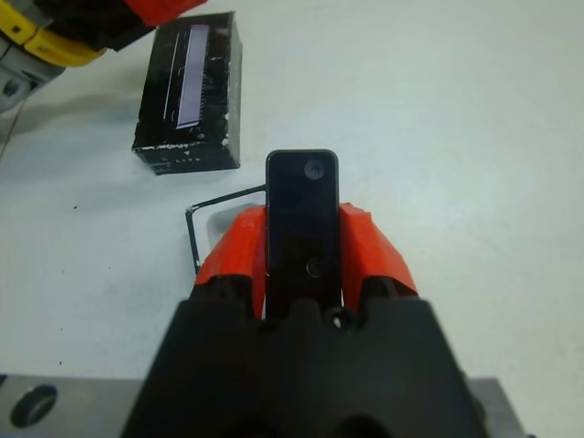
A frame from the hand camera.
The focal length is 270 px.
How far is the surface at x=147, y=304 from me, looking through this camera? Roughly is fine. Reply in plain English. 15cm or so.
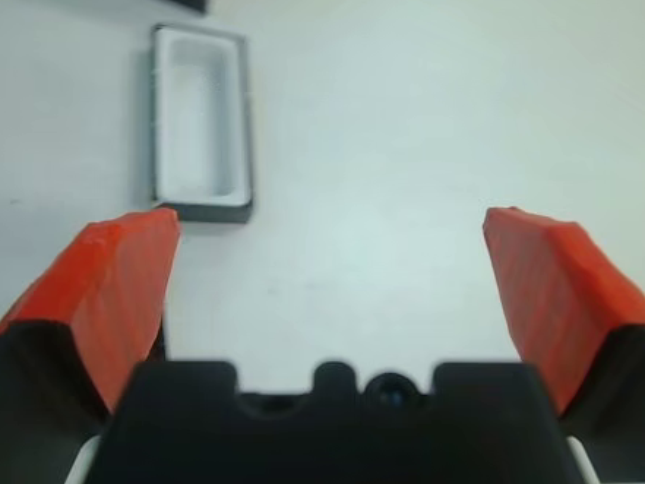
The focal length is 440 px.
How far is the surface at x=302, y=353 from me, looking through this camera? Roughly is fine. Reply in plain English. 23cm or so.
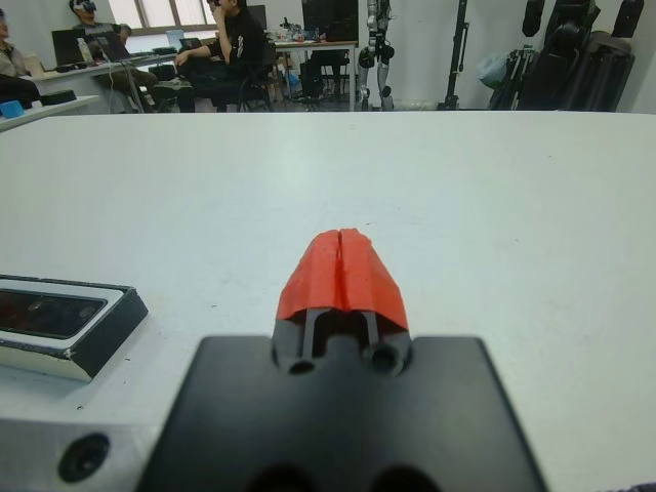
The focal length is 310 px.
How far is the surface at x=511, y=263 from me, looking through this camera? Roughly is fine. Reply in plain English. 21cm or so.
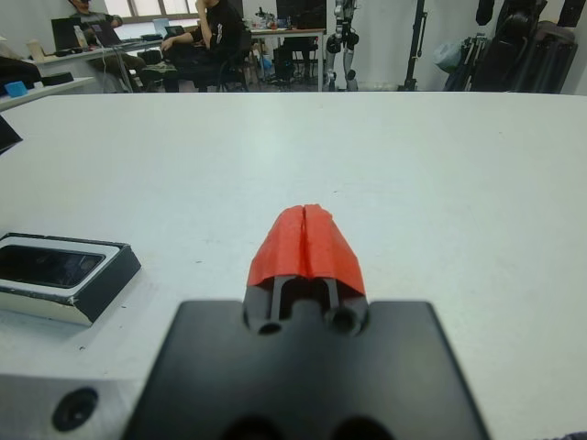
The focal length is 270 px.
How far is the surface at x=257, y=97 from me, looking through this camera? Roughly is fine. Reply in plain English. 63cm or so.
